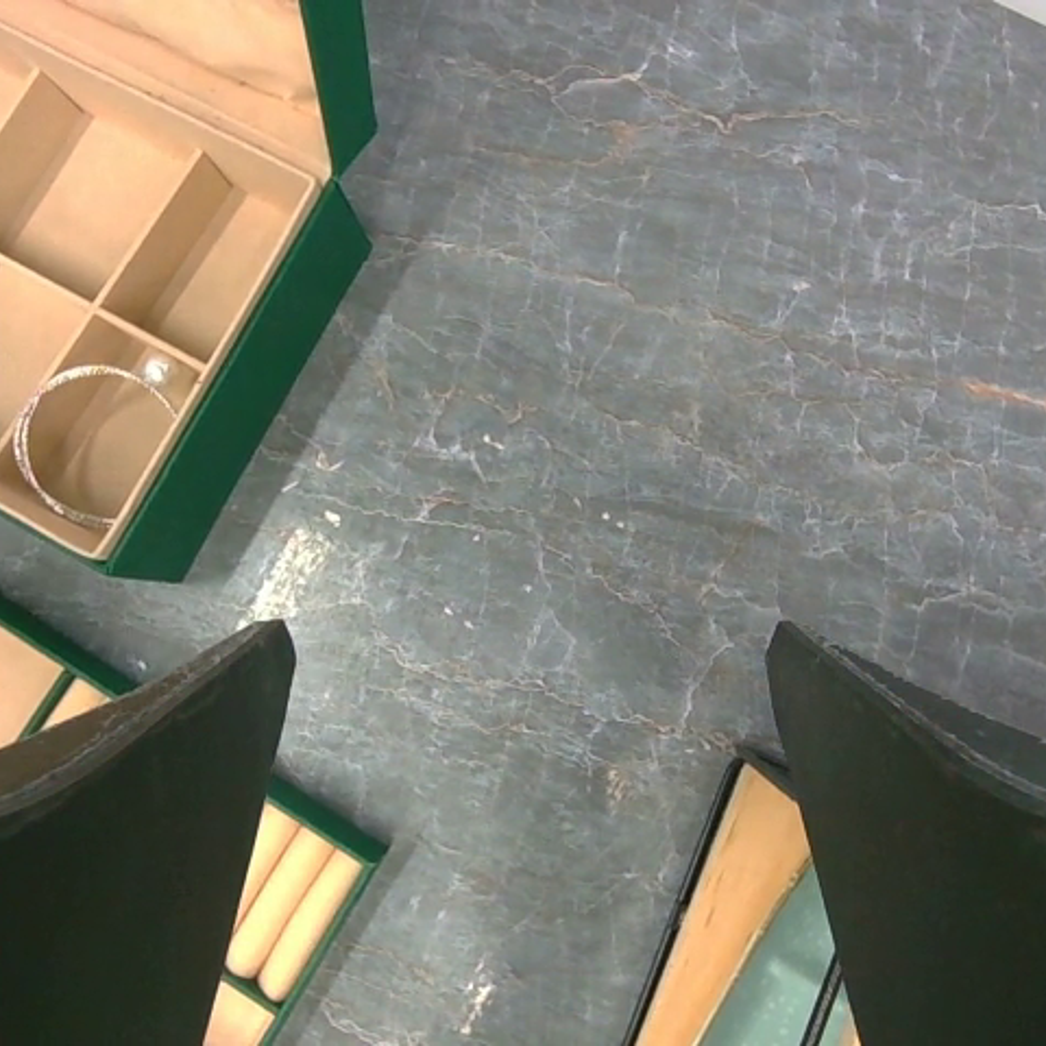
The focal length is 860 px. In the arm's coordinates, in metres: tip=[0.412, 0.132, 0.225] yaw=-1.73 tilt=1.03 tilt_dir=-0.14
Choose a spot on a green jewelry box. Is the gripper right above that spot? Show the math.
Green jewelry box: at (90, 184)
Going straight down, the gripper lands at: (550, 655)
Error right in the picture: about -0.207 m
Error up in the picture: about 0.214 m
Picture right, in the arm's axes = (cos(yaw), sin(yaw)) = (cos(-1.73), sin(-1.73)) = (-0.159, -0.987)
Picture up, in the arm's axes = (-sin(yaw), cos(yaw)) = (0.987, -0.159)
Move = error right * picture right + error up * picture up = -0.207 * (-0.159, -0.987) + 0.214 * (0.987, -0.159) = (0.244, 0.170) m
Goal = tip + move = (0.412, 0.132) + (0.244, 0.170) = (0.656, 0.302) m
Length of the move = sqrt(0.244^2 + 0.170^2) = 0.297 m
Lined up (within 0.02 m)? 0.297 >= 0.02, so no
